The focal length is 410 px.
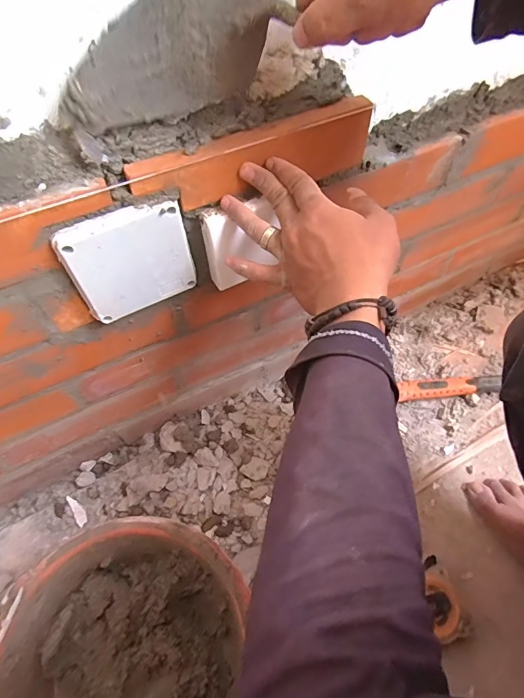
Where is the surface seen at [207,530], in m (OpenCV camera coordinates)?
(-0.072, 0.242, 0.547)

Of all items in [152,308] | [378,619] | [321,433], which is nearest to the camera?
[378,619]

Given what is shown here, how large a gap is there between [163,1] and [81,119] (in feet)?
0.300

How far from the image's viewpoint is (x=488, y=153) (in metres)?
0.497

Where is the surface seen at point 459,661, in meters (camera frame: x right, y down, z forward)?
(0.222, 0.350, 0.459)

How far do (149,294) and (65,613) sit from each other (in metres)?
0.330

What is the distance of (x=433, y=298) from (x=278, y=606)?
2.390 ft

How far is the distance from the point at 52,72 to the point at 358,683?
0.383 meters

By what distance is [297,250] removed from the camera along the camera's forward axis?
315mm

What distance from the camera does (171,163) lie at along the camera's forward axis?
32.1cm

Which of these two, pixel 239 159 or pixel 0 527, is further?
pixel 0 527

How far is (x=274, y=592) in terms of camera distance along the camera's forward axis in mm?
193

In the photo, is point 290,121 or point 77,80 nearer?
point 77,80

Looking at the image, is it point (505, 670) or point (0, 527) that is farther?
point (0, 527)

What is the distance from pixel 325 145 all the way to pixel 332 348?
221mm

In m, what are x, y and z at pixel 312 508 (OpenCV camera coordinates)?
(0.026, 0.081, 0.209)

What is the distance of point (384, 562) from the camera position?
0.625 ft

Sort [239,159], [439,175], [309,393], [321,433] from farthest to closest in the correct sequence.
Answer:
[439,175] > [239,159] > [309,393] > [321,433]

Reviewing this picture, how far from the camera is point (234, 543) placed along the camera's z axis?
539 mm

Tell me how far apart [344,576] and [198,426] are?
1.480 feet

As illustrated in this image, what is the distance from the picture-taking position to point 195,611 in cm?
43.3

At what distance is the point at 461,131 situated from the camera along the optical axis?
46.9cm

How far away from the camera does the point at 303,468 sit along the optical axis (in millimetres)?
225
